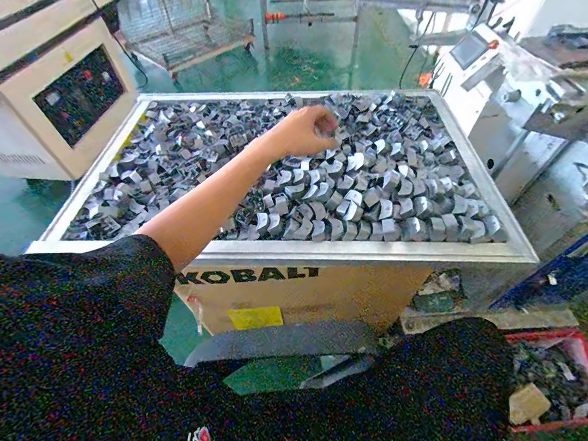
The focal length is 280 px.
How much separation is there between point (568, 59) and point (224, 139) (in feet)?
2.087

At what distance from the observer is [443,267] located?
954 millimetres

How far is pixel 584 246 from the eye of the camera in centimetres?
64.3

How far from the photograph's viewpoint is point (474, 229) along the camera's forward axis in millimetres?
475

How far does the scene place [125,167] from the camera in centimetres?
63.3

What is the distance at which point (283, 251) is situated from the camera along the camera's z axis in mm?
492

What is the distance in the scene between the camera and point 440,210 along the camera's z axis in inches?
19.88

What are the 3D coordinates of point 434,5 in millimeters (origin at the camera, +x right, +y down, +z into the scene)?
(483, -740, 975)

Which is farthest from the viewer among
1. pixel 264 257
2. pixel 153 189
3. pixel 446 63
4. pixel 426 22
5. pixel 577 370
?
pixel 446 63

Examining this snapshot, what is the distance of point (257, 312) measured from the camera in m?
0.693

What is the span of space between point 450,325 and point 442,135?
626mm

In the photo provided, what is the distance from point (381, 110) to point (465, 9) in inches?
24.47

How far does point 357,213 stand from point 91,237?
1.675 ft

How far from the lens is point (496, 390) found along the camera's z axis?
0.838 m

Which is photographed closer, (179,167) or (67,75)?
(179,167)

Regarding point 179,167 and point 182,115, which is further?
point 182,115

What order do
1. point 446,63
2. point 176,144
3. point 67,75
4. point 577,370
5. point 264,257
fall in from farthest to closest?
point 67,75, point 446,63, point 577,370, point 176,144, point 264,257

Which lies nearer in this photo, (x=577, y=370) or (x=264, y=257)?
(x=264, y=257)

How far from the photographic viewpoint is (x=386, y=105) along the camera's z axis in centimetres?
73.1

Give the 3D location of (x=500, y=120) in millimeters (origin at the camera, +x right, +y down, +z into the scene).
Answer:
(712, -346, 975)

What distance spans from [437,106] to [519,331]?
2.515 ft

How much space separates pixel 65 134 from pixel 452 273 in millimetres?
2176

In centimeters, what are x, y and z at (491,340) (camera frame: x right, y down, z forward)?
(63.6, 38.7, 91.0)
